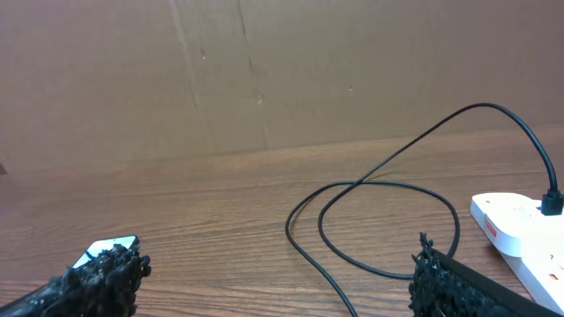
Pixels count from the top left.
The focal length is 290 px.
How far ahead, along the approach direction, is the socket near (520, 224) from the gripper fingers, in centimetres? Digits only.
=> 14.0
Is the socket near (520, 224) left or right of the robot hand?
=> right
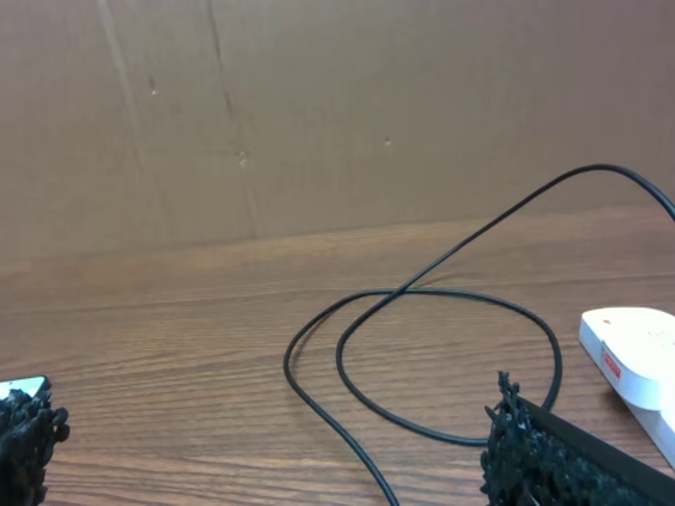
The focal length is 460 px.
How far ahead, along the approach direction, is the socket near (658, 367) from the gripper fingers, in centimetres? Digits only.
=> 13.5
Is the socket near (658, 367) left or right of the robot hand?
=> right
